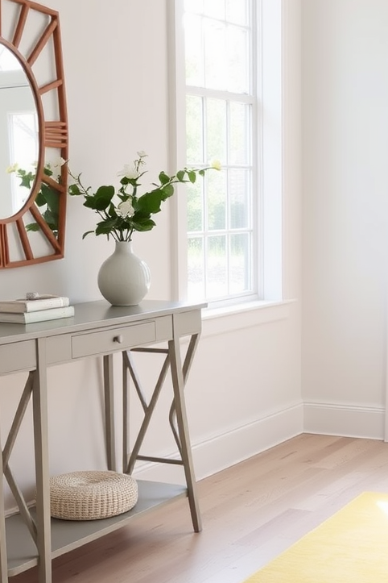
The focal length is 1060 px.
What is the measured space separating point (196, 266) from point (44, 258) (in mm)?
1418

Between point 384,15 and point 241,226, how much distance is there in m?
1.30

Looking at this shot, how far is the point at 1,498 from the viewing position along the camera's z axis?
3.04 metres

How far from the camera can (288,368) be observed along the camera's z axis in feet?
18.9

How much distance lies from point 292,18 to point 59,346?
303cm

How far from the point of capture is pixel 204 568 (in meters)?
3.62

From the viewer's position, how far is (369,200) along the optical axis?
222 inches

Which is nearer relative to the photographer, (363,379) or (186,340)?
(186,340)

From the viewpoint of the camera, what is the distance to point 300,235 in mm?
5858

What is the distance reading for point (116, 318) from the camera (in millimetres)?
3547

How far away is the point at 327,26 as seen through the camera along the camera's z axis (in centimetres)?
572

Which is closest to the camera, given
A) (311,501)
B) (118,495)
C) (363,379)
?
(118,495)

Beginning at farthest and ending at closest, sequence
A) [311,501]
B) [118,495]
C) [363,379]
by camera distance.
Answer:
[363,379] > [311,501] > [118,495]

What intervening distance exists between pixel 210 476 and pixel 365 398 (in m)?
1.21

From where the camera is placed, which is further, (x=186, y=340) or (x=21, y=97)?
(x=186, y=340)

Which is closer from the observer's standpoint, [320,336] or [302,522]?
[302,522]

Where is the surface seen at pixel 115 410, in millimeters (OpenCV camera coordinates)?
(-321, 484, 4319)

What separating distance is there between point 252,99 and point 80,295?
197 centimetres

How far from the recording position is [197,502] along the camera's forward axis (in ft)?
13.2

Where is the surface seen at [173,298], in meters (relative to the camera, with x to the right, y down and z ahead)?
(-0.09, 0.03, 4.65)

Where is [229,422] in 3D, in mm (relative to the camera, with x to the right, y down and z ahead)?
(171, 639, 5160)

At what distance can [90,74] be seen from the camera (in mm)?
4108

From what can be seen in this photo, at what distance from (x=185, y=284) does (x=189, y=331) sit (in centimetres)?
74
